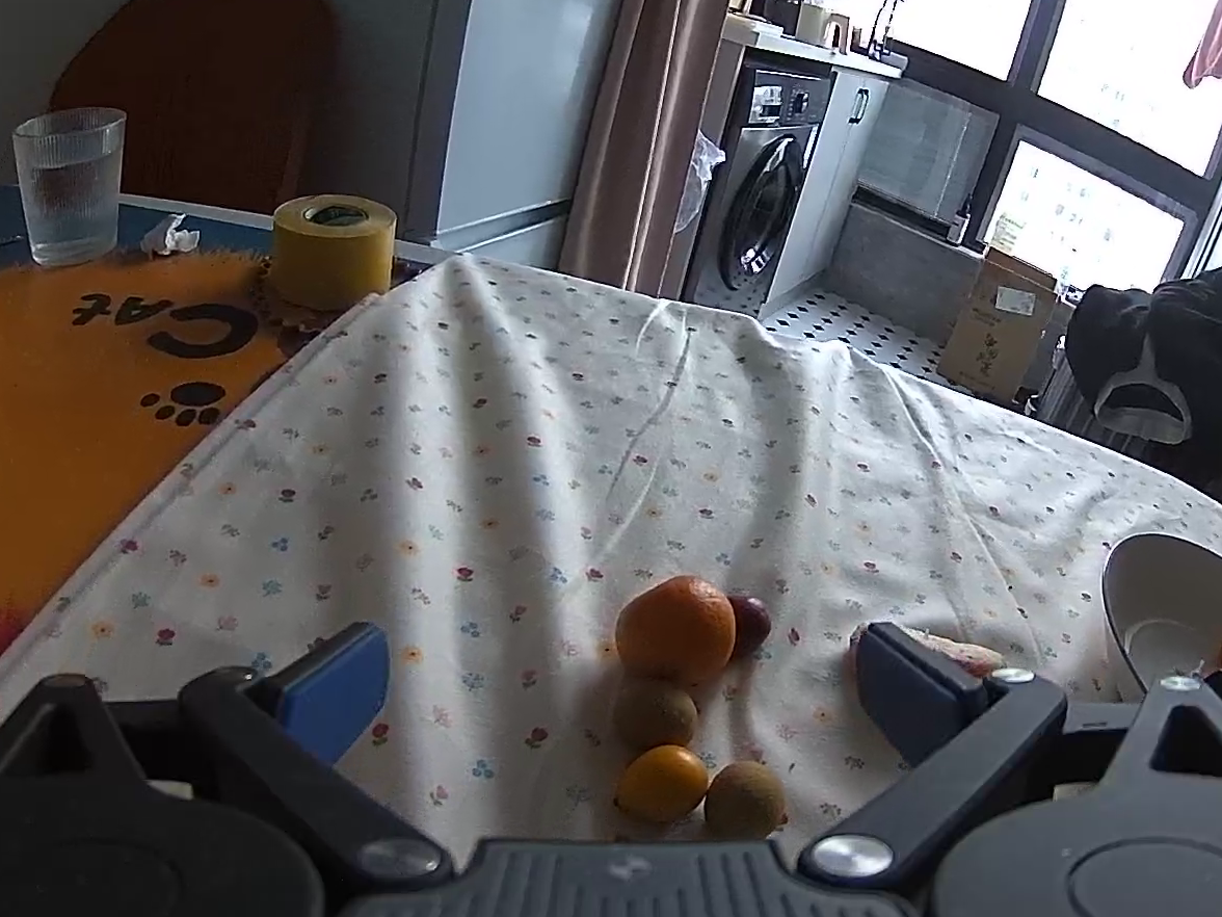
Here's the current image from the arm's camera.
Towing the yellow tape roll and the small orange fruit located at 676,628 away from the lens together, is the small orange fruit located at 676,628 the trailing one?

yes

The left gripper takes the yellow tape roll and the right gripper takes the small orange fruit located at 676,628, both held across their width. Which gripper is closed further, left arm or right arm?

right arm

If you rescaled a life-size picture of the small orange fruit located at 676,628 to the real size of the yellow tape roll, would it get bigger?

yes

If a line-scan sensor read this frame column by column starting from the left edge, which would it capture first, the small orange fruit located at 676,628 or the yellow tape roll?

the yellow tape roll

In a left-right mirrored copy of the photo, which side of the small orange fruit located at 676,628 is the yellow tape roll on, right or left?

right

